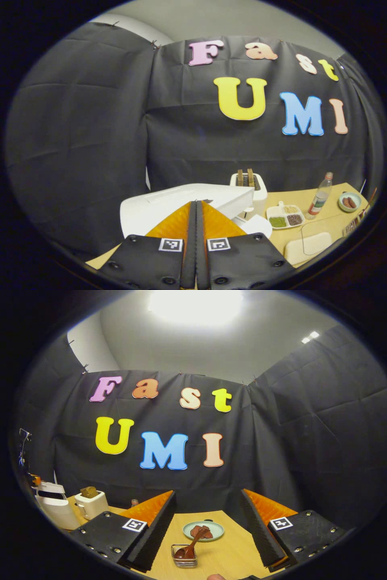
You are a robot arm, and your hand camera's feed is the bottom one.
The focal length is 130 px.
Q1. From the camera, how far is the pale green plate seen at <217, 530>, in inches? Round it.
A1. 19 in

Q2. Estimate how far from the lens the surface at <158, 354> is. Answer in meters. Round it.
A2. 2.24 m

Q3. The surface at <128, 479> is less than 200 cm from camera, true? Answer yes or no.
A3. yes

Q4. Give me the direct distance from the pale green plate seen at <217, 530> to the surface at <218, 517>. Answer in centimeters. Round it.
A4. 18 cm

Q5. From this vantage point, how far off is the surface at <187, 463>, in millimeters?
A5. 1006 mm

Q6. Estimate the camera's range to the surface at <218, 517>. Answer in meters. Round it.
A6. 0.64 m

